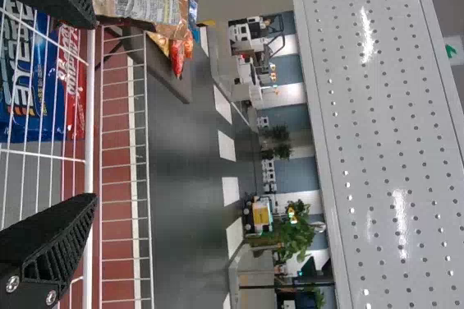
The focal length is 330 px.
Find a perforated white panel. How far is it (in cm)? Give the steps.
Location: (386, 112)
Opposite edges: (312, 127), (461, 105)
Apparent size = √((461 − 312)² + (127 − 105)²) = 151 px
True size ≈ 19.2 cm
Distance from the camera = focal length × true size ÷ apparent size = 330 × 19.2 ÷ 151 = 42.0 cm
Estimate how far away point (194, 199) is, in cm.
434.4
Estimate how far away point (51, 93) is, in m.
0.481
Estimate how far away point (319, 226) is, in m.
7.399
